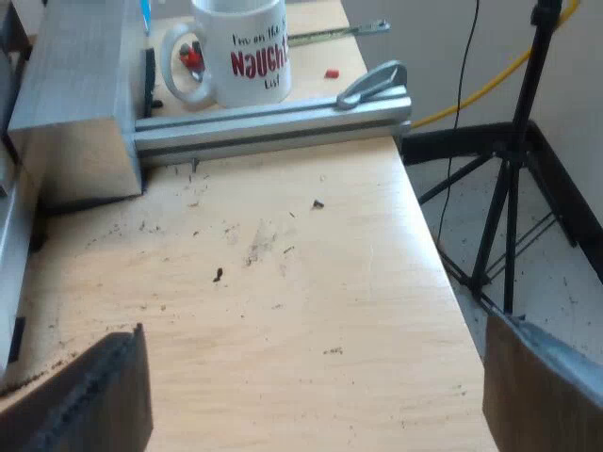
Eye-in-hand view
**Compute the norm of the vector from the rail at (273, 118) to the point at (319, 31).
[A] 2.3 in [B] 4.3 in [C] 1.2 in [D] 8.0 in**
D

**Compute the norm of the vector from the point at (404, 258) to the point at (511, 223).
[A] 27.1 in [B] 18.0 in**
A

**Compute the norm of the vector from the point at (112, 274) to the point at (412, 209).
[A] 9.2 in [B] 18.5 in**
A

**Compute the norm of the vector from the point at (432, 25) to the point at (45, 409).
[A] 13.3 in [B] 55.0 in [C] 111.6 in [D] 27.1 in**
B

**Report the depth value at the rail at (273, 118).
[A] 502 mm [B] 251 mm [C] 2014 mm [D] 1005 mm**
A

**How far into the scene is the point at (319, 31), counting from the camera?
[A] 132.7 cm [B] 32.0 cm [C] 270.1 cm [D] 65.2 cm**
D

